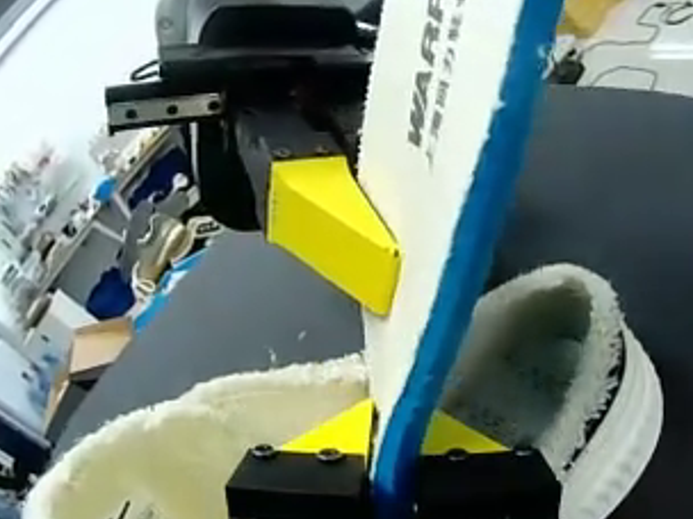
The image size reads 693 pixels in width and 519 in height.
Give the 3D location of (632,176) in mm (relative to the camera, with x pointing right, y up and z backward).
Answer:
(140, 40, -204)

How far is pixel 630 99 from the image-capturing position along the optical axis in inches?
9.34

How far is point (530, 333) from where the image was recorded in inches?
6.28

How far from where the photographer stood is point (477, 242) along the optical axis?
72 mm

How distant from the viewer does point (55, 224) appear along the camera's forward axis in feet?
13.404

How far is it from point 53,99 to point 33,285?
1730 mm

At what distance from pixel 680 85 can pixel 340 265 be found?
164.1cm

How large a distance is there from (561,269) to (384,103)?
0.264ft

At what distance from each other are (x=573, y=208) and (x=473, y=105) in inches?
7.06

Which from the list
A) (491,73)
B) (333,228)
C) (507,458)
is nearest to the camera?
(491,73)

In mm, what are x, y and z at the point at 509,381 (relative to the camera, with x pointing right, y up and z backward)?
(59, -46, -166)

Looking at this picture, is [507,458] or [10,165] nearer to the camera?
[507,458]

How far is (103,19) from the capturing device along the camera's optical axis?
12.067 ft

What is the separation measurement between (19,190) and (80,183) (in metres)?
0.664

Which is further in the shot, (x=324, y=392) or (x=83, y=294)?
(x=83, y=294)

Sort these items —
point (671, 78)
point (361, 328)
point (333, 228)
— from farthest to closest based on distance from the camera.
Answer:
point (671, 78), point (361, 328), point (333, 228)

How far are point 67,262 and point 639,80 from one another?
4515mm

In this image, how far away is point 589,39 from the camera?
173.8cm

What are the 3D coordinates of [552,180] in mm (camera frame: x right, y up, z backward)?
(112, 42, -243)

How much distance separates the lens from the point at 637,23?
5.167 ft

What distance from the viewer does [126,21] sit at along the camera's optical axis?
3.780 meters

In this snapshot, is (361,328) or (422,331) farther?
(361,328)

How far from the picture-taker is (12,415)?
2.924 meters
